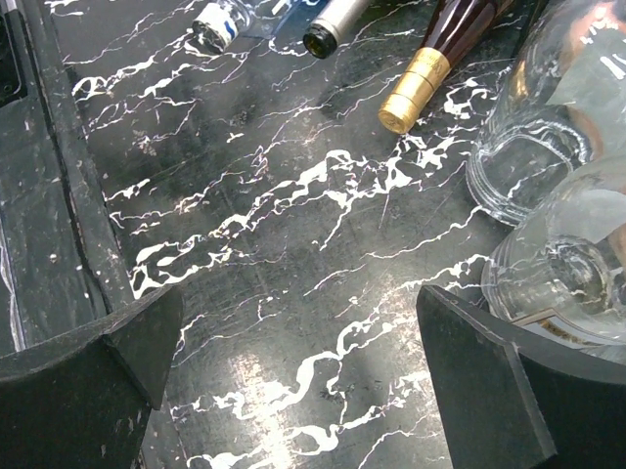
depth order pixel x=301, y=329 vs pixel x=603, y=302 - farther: Pixel x=301, y=329
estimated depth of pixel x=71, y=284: 36.4 cm
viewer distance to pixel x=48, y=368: 7.4 cm
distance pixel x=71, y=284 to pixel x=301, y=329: 20.8 cm
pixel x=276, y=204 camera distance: 36.2 cm
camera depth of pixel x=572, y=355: 8.4 cm
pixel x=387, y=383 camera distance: 30.8 cm
